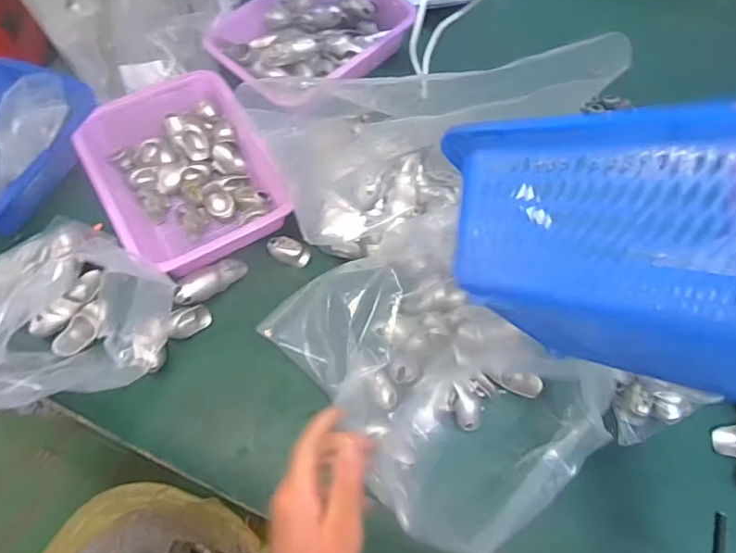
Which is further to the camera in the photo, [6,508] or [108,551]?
[6,508]

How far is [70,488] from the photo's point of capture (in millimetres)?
1310

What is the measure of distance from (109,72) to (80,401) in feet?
1.54

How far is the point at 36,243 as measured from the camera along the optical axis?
72.5 centimetres

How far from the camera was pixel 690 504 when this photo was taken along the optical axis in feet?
1.93

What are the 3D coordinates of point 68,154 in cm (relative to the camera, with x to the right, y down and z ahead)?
(-43.1, -17.7, 79.1)

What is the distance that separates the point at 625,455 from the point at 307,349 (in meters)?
0.41

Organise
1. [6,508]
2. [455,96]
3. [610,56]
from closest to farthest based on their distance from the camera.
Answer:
[610,56]
[455,96]
[6,508]

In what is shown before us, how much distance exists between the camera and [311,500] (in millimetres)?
297

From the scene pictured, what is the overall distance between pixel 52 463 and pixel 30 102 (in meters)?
0.95

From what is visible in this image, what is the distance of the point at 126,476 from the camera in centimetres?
133.1

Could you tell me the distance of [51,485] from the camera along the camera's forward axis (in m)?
1.31

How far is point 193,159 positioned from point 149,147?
82mm

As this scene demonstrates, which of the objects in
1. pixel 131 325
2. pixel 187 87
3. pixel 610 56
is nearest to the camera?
pixel 610 56

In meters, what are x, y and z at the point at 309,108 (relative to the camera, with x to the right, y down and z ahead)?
(-0.080, -0.238, 0.750)

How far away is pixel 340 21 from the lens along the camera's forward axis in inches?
34.75

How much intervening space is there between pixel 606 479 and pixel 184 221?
0.66 m

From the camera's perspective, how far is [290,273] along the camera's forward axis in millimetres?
748

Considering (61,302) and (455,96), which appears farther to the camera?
(61,302)

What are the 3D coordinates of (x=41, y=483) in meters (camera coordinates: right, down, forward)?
(-0.783, 0.498, 1.310)

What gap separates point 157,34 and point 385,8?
35.5 cm

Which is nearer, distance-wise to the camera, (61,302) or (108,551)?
(61,302)

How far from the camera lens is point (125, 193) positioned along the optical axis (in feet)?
2.47
